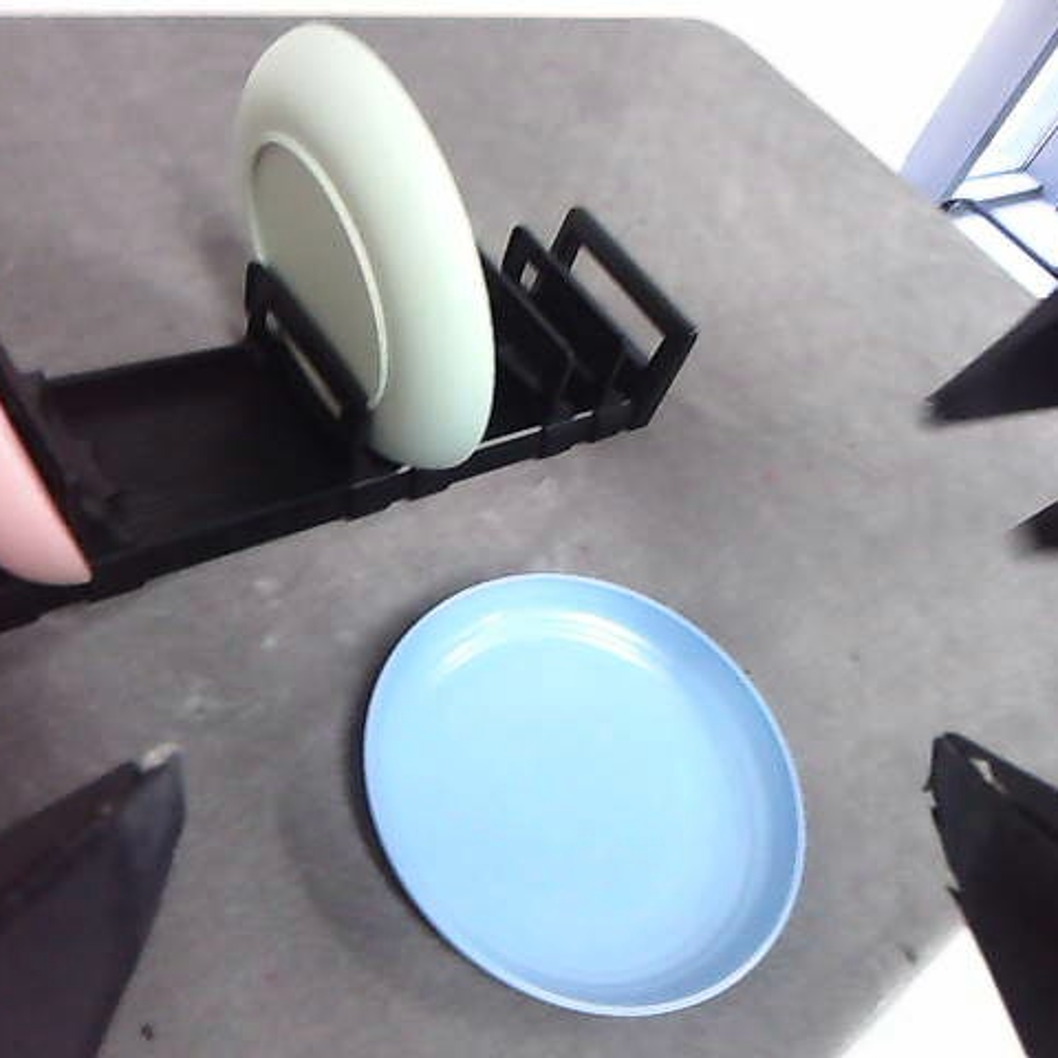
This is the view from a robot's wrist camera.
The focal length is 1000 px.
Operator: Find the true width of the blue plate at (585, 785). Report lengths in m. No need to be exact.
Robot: Approximately 0.20 m
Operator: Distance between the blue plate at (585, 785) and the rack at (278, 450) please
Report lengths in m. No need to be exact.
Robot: Approximately 0.23 m
